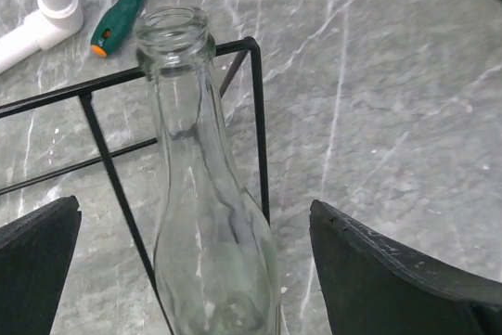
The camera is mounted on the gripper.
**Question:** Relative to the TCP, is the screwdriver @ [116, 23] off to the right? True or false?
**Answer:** False

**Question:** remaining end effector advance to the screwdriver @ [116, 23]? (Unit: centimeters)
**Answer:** 25.2

